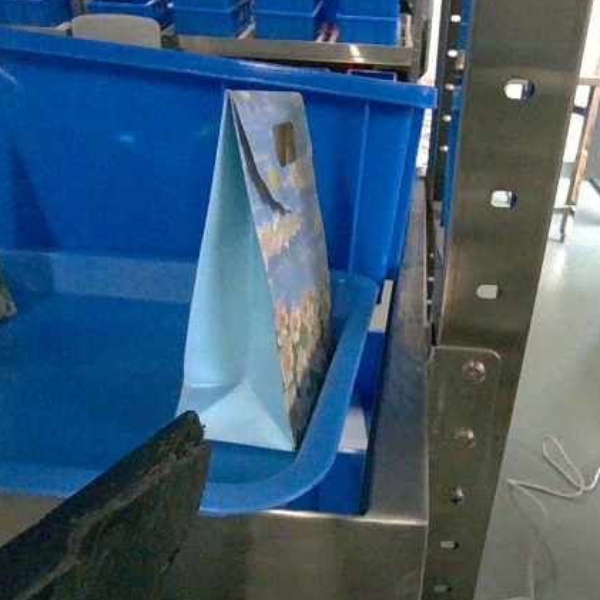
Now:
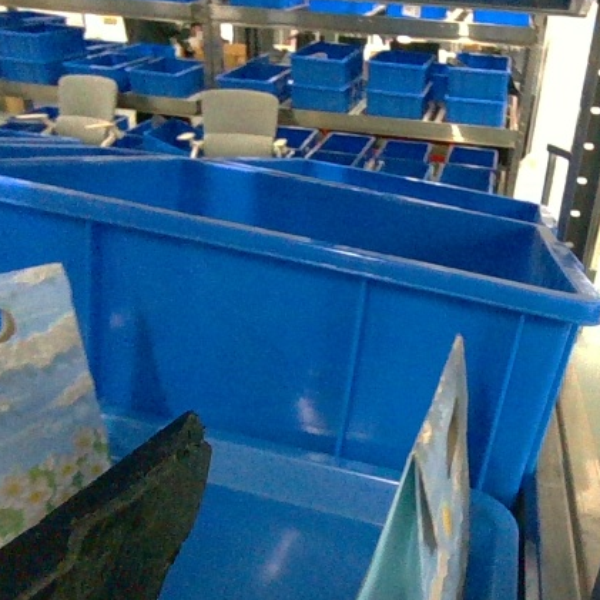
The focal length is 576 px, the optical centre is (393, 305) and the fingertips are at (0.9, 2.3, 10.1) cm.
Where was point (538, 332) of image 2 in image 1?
[384, 125]
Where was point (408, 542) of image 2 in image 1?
[239, 186]
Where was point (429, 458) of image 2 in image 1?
[249, 114]
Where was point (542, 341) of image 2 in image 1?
[388, 133]
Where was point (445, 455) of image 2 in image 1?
[273, 138]
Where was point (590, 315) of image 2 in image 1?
[425, 97]
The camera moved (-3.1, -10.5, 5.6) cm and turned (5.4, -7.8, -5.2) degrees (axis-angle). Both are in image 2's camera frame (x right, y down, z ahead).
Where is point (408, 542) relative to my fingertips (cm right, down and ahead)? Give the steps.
In image 1: (239, 186)
Lens distortion: small
Corrected for the turn = (239, 186) rotated by (-5.4, 7.8, 5.2) degrees = (331, 235)
Disparity in y = 235 - 542 = -307 px
Pixels from centre = 235 - 305 = -70 px
Depth = (focal length × move down - pixels from centre × move ahead) / disparity = (576 × (-10.5) - (-70) × 5.6) / (-307) = (-6048 - (-392)) / (-307) = -5656 / (-307) = 18.4 cm
Right of the camera = (x - centre x) × depth / focal length = (408 - 393) × 18.4 / 576 = 0.5 cm
Down from the camera = (y - centre y) × depth / focal length = (542 - 305) × 18.4 / 576 = 7.6 cm
Offset = (right, down, depth) - fingertips = (0.5, 7.6, 18.4) - (0.9, 2.3, 10.1) = (-0.4, 5.3, 8.3) cm
Between the fingers? no
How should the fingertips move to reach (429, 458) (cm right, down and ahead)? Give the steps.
In image 1: (249, 114)
Lens distortion: small
Corrected for the turn = (249, 114) rotated by (-5.4, 7.8, 5.2) degrees = (347, 168)
Disparity in y = 168 - 458 = -290 px
Pixels from centre = 168 - 305 = -137 px
Depth = (focal length × move down - pixels from centre × move ahead) / disparity = (576 × (-10.5) - (-137) × 5.6) / (-290) = (-6048 - (-767.2)) / (-290) = -5280.8 / (-290) = 18.2 cm
Right of the camera = (x - centre x) × depth / focal length = (429 - 393) × 18.2 / 576 = 1.1 cm
Down from the camera = (y - centre y) × depth / focal length = (458 - 305) × 18.2 / 576 = 4.8 cm
Offset = (right, down, depth) - fingertips = (1.1, 4.8, 18.2) - (0.9, 2.3, 10.1) = (0.2, 2.5, 8.1) cm
Between the fingers? no
